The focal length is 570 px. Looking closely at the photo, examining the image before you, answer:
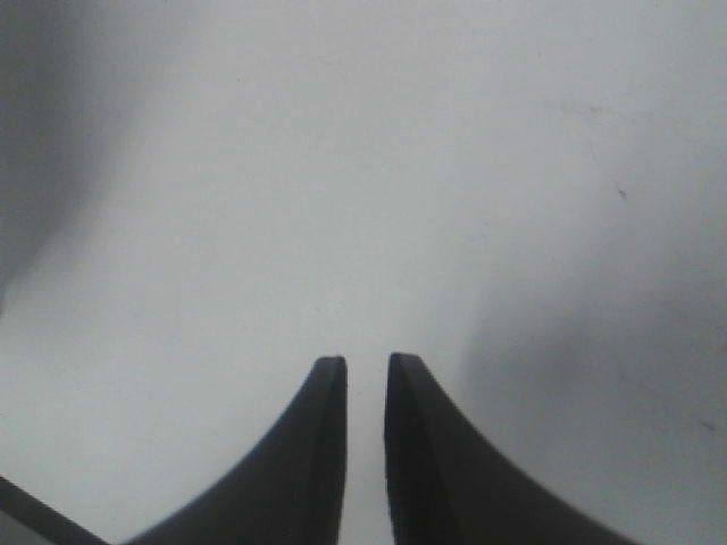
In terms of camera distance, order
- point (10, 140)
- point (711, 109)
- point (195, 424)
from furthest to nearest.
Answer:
point (10, 140)
point (195, 424)
point (711, 109)

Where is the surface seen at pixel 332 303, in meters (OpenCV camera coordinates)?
(-0.012, 0.021, 0.221)

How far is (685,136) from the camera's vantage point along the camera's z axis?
198 mm

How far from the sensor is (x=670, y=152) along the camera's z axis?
0.652 feet

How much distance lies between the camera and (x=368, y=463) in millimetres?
212

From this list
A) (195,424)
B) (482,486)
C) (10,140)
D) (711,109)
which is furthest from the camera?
(10,140)

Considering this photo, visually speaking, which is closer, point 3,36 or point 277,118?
point 277,118

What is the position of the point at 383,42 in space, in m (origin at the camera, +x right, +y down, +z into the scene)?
(0.008, -0.083, 0.227)

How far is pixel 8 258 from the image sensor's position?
0.260m

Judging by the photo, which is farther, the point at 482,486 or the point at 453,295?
the point at 453,295

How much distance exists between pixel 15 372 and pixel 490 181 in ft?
0.721

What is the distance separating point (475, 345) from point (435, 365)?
0.016m

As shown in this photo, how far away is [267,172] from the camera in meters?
0.233

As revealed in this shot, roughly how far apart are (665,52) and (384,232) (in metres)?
0.118

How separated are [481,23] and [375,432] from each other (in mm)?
160

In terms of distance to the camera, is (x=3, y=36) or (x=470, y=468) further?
(x=3, y=36)

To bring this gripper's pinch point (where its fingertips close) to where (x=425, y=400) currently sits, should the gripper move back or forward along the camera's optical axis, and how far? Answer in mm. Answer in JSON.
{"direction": "back", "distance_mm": 24}

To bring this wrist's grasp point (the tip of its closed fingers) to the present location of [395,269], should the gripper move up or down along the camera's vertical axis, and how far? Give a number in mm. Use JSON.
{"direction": "up", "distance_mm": 24}

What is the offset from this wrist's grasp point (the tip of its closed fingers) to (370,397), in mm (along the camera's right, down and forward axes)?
(3, 24, 93)

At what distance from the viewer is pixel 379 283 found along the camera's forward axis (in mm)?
217

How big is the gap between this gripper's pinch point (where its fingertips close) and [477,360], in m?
0.096

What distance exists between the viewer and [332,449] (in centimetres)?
8.6

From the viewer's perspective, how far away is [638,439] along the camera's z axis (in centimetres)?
19.3

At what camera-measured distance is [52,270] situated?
25.4 centimetres

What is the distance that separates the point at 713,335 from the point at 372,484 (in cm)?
12.9

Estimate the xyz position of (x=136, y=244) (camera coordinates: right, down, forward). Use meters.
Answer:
(-0.097, -0.002, 0.245)

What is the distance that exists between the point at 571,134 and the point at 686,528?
138 mm
